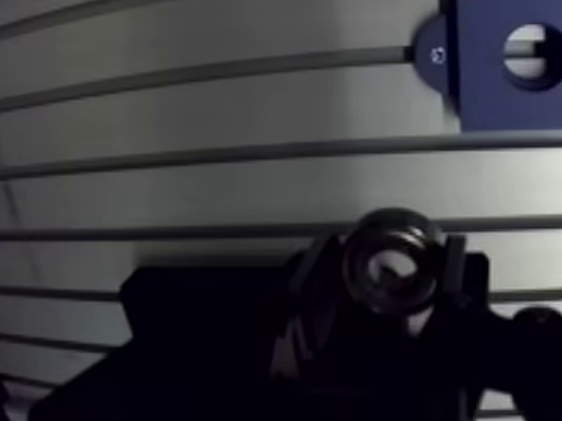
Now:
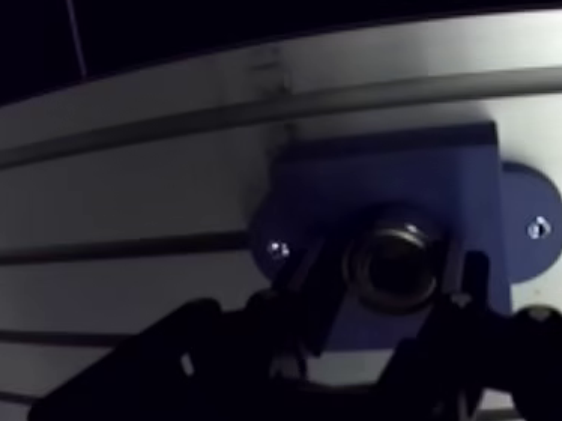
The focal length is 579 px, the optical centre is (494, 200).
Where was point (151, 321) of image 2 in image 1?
[300, 127]
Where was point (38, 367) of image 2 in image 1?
[157, 190]
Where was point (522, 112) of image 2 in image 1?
out of view
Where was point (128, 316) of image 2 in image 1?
[278, 124]
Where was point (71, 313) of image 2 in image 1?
[217, 126]
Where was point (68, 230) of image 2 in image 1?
[241, 46]
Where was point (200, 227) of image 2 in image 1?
[372, 42]
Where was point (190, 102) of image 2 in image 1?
out of view
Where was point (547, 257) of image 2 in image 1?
out of view
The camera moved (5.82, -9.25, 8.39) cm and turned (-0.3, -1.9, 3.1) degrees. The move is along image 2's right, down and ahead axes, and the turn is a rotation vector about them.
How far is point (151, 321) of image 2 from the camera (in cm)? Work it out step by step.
Same point in image 1: (300, 127)
Lens distortion: too large to triangulate
Depth by eye ≈ 22.8 cm
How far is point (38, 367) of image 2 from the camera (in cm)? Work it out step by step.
Same point in image 1: (157, 190)
Lens distortion: too large to triangulate
Depth by eye ≈ 24.2 cm
